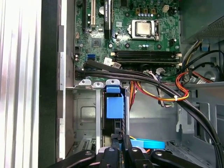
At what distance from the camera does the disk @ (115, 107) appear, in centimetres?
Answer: 17.1 centimetres.
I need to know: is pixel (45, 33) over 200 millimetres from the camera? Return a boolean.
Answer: False
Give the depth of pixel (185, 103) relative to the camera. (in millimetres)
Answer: 235 millimetres.
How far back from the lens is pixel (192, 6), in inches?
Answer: 11.5 inches.
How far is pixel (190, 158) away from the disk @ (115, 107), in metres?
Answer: 0.179 metres.
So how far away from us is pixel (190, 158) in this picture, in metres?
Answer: 0.237 metres.
